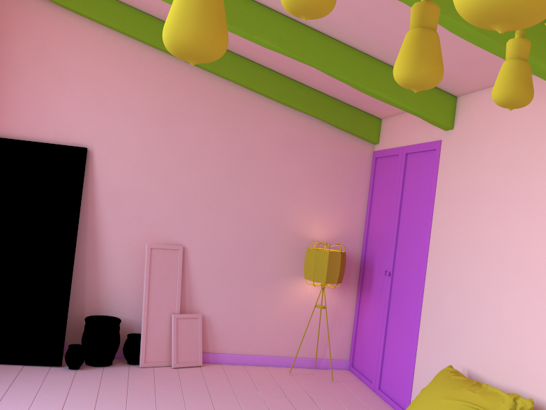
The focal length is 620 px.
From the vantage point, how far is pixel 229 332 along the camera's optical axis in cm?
690

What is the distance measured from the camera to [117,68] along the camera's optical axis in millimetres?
6589

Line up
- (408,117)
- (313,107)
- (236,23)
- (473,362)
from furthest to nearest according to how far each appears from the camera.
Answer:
(313,107) > (408,117) > (236,23) > (473,362)

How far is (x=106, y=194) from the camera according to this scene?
6.59 m

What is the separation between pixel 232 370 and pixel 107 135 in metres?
2.84

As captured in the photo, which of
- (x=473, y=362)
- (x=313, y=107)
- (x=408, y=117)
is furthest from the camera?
(x=313, y=107)

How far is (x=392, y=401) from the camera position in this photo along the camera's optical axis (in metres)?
5.93

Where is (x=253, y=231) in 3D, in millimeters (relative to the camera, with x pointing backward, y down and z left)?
(-6928, 298, 218)

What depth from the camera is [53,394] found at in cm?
530

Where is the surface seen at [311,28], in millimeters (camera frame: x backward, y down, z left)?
(-5089, -1437, -314)

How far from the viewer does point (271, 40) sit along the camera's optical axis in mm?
5020

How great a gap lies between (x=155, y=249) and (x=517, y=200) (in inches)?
148

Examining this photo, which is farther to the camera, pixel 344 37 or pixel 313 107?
pixel 313 107

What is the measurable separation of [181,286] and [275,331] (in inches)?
46.6

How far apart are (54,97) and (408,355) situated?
4391 mm

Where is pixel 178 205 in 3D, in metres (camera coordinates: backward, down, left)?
(-6.75, 0.01, 1.02)

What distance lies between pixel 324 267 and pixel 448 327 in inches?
70.6

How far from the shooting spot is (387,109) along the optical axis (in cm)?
657

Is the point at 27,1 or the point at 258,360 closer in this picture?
the point at 27,1

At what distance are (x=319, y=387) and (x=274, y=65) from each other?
3404 millimetres

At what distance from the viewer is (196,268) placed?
6.81m

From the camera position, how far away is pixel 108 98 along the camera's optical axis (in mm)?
6578

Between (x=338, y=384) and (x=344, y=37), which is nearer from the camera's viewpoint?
(x=344, y=37)
